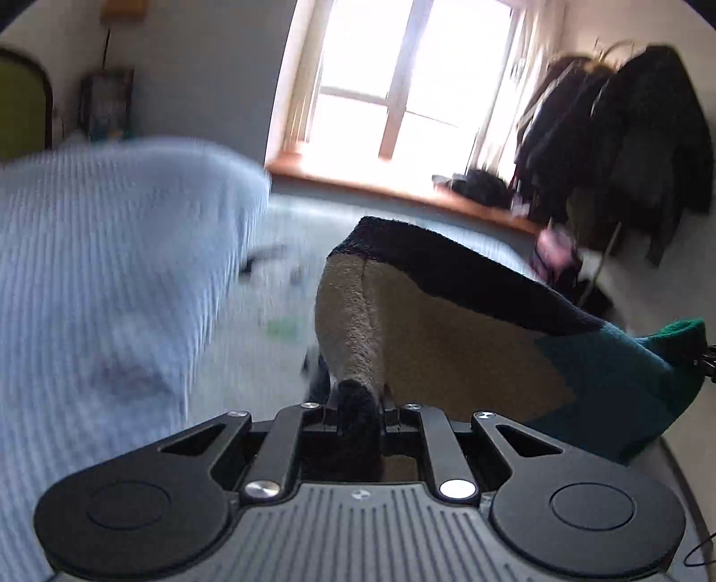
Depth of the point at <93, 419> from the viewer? ~0.8 feet
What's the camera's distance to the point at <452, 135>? ~7.3 feet
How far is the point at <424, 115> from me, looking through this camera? ~7.0 feet
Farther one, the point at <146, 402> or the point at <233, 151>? The point at <233, 151>
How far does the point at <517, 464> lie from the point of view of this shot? ~0.2 feet
